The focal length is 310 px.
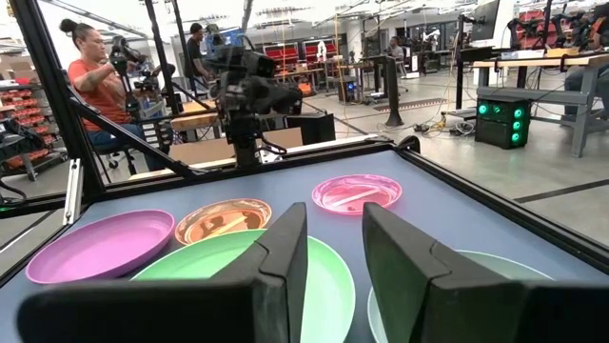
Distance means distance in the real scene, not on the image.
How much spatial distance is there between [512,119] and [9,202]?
3654 millimetres

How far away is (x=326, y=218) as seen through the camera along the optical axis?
0.515 meters

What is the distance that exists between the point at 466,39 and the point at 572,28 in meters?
1.066

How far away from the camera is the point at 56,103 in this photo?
64.7 cm

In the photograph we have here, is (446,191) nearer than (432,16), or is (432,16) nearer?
(446,191)

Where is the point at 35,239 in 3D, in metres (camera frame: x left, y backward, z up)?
(0.520, -0.590, -0.132)

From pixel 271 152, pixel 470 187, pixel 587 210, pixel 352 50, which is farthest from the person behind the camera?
pixel 352 50

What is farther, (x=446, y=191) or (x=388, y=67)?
(x=388, y=67)

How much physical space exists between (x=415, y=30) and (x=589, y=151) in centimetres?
305.1

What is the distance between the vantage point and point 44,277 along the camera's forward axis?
1.390 ft

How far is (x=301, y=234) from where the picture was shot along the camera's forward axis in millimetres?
81

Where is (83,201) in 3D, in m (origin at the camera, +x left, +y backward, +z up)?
(0.512, -0.708, -0.070)

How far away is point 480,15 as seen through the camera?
3.309m

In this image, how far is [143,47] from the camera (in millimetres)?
3918

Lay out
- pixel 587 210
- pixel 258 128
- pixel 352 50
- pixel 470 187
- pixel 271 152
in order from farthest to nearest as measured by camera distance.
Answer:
pixel 352 50 > pixel 587 210 > pixel 271 152 > pixel 258 128 > pixel 470 187

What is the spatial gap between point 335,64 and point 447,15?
6.470 ft

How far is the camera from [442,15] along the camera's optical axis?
15.936 feet

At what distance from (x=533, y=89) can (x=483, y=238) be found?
344.4 centimetres

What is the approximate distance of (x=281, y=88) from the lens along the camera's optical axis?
567 mm

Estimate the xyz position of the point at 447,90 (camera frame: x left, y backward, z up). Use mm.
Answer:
(-2129, -4538, 1206)

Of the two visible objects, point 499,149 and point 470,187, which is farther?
point 499,149

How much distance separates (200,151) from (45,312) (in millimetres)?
1786

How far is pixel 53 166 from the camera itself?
3.791 meters
